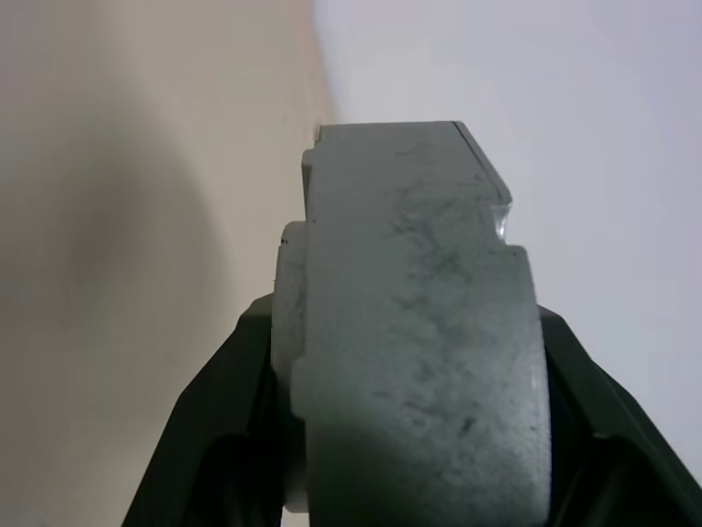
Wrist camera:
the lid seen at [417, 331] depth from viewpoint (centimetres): 5.8
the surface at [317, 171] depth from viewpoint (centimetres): 7.5
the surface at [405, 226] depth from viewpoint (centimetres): 6.4
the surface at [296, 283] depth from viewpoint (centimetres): 6.7
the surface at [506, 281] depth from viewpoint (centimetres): 6.0
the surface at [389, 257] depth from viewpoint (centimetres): 6.1
